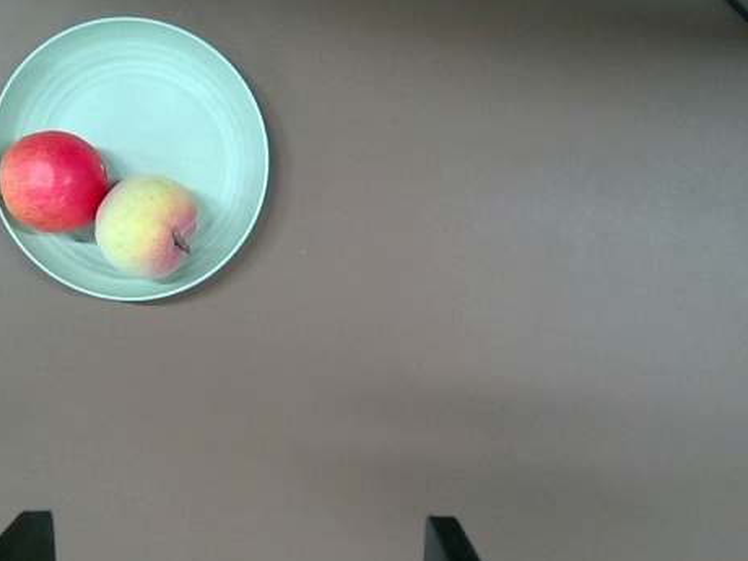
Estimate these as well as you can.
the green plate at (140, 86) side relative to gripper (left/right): Left
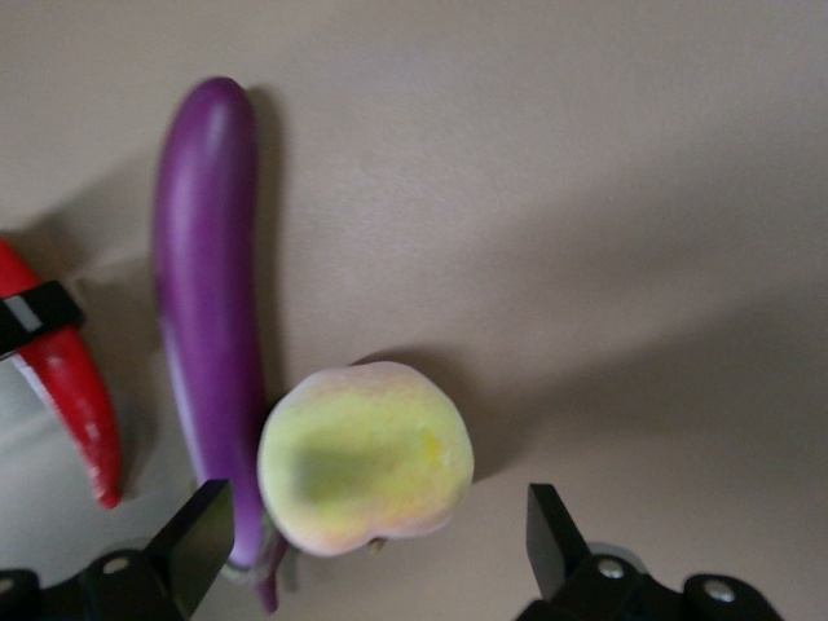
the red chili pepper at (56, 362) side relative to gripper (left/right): Left
